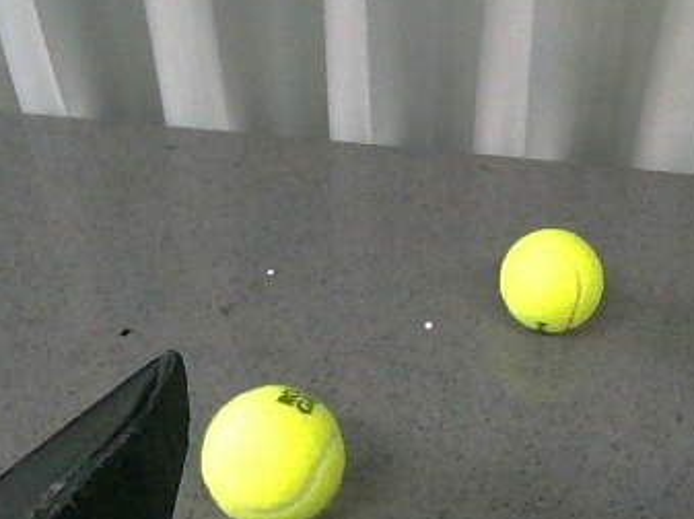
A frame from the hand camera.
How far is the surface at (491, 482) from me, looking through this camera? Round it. The surface at (491, 482) is at a depth of 43 cm.
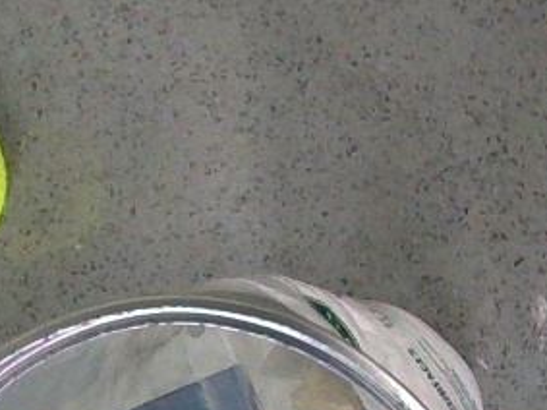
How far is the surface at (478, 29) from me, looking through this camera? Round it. The surface at (478, 29) is at a depth of 28 cm.
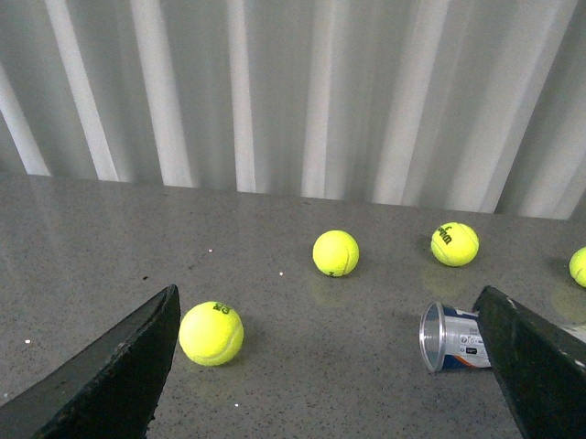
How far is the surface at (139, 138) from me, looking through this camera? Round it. The surface at (139, 138) is at a depth of 74 cm.
